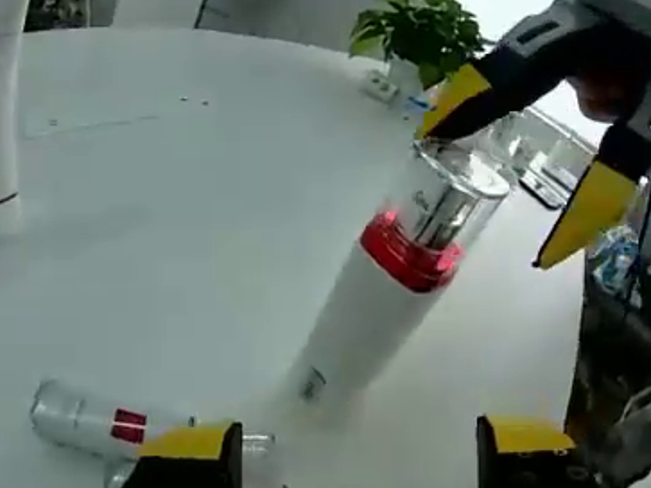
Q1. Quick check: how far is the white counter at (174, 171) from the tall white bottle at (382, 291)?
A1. 28.4 centimetres

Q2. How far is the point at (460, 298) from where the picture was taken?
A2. 35.5 centimetres

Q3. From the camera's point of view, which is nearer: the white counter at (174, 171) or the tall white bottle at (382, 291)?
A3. The tall white bottle

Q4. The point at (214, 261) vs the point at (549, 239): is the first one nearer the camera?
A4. No

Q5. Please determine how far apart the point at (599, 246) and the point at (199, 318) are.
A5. 155.8 centimetres

